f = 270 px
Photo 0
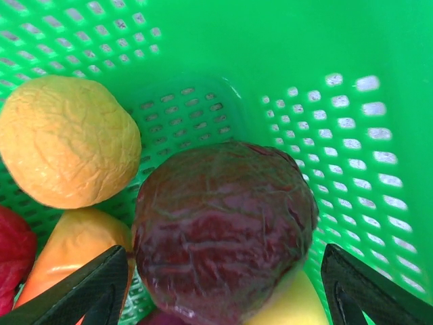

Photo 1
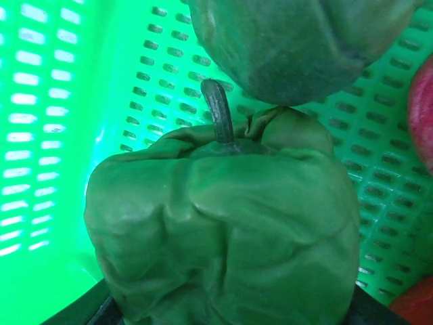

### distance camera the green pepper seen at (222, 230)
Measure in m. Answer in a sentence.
The green pepper seen at (222, 230) sits 0.057 m from the camera.

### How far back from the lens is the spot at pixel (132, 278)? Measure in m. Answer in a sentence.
From the lens, the spot at pixel (132, 278) is about 0.063 m away.

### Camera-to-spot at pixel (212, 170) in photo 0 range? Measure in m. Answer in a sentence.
The range from the camera to the spot at pixel (212, 170) in photo 0 is 0.097 m.

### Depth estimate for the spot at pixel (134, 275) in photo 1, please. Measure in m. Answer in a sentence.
Seen from the camera, the spot at pixel (134, 275) in photo 1 lies at a depth of 0.062 m.

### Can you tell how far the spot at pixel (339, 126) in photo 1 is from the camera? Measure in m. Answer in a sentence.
The spot at pixel (339, 126) in photo 1 appears at a camera distance of 0.113 m.

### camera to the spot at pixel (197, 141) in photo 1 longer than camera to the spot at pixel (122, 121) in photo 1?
no

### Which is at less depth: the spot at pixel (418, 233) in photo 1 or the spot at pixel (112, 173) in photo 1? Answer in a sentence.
Of the two, the spot at pixel (418, 233) in photo 1 and the spot at pixel (112, 173) in photo 1, the one nearest the camera is the spot at pixel (112, 173) in photo 1.

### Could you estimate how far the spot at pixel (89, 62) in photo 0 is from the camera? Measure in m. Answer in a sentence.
Seen from the camera, the spot at pixel (89, 62) in photo 0 lies at a depth of 0.111 m.

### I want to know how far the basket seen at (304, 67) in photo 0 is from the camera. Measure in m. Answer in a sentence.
The z-distance from the camera to the basket seen at (304, 67) in photo 0 is 0.091 m.

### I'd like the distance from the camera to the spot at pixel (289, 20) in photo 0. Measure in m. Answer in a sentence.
The camera sees the spot at pixel (289, 20) in photo 0 at a depth of 0.082 m.

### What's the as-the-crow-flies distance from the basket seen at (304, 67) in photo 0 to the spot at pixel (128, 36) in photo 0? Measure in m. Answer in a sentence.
The direct distance between the basket seen at (304, 67) in photo 0 and the spot at pixel (128, 36) in photo 0 works out to 0.069 m.

